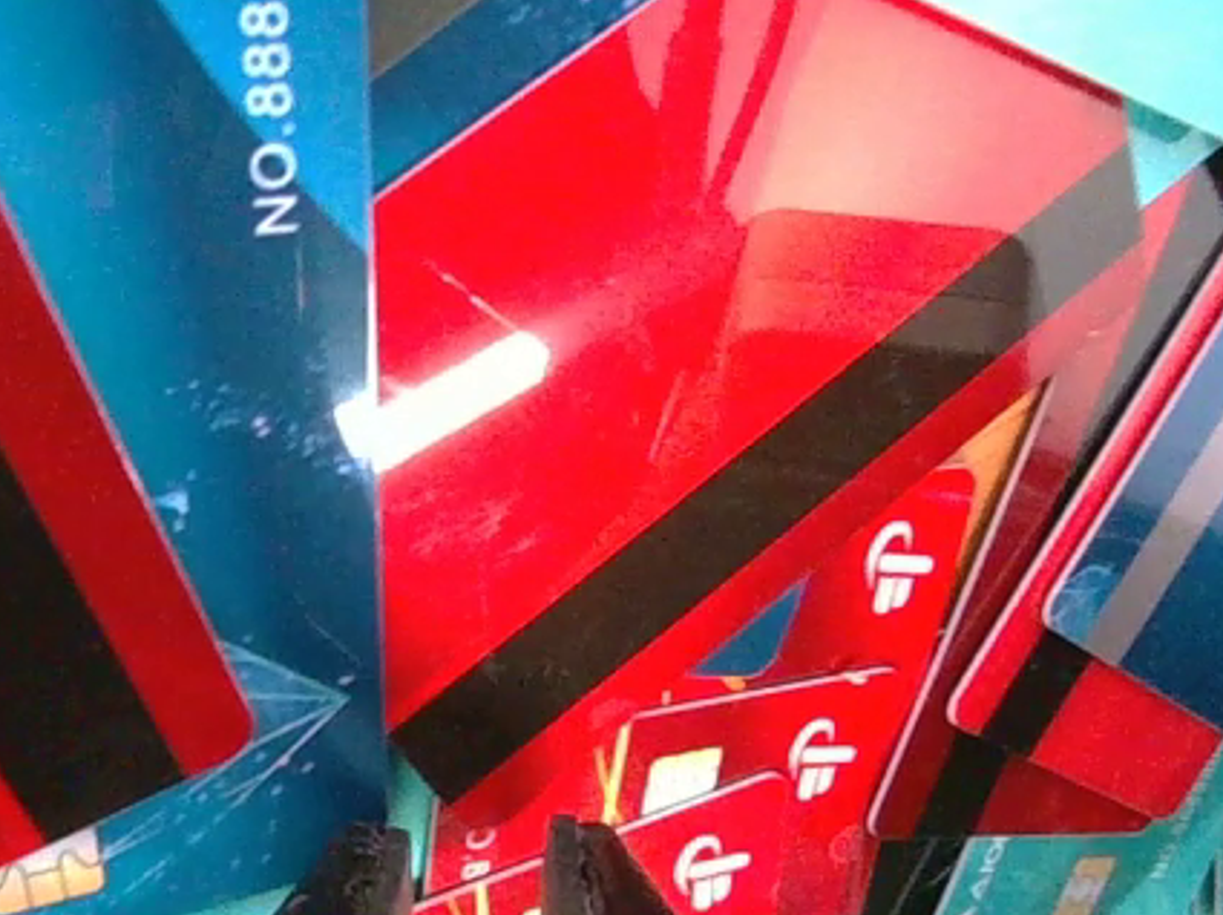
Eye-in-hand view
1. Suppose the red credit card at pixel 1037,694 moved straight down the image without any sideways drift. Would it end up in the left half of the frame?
no
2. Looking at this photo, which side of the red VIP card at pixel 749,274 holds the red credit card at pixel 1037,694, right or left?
right
